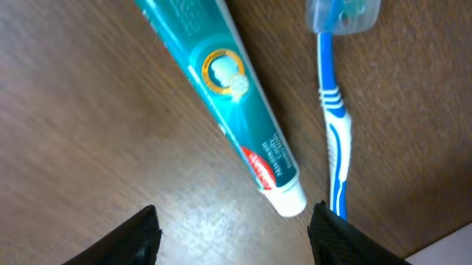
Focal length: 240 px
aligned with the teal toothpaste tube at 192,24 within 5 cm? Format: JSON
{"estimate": false}
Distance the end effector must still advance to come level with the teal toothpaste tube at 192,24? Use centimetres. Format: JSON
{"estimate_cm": 1.6}
